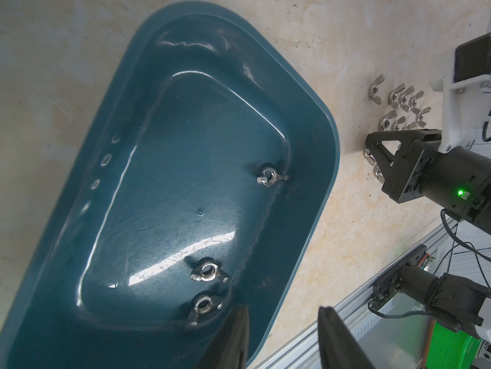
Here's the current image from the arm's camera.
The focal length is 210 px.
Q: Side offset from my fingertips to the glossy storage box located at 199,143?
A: The left/right displacement of the glossy storage box located at 199,143 relative to the tool tip is 6.6 centimeters left.
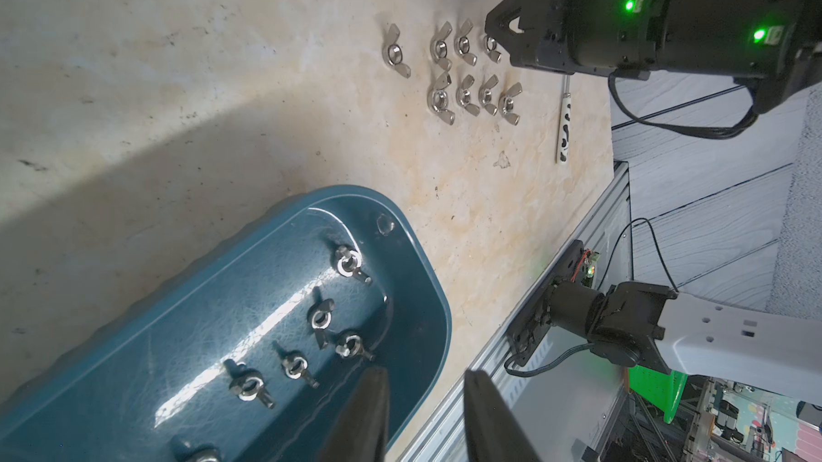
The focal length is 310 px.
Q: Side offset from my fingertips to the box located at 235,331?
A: The left/right displacement of the box located at 235,331 relative to the tool tip is 11.1 centimeters left.
